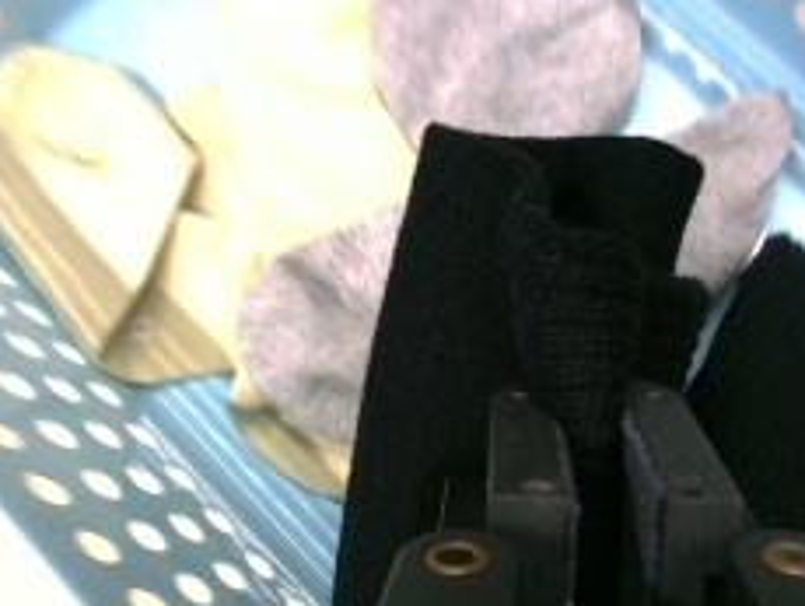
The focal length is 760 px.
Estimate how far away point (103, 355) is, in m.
0.201
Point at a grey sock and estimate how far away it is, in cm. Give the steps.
Location: (505, 50)
Edge pixels: (376, 57), (638, 57)
Size in pixels = 638 - 376 = 262 px
True size ~ 7.1 cm
Distance = focal length * true size / size in pixels = 760 * 7.1 / 262 = 20.6 cm
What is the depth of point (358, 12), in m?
0.213
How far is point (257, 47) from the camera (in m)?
0.215
